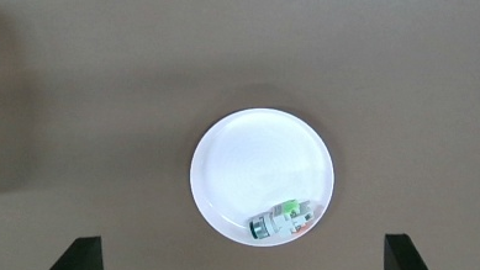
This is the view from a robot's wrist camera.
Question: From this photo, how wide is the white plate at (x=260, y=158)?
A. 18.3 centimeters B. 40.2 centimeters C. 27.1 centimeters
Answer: A

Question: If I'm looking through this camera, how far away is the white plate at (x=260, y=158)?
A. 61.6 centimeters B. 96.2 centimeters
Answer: A

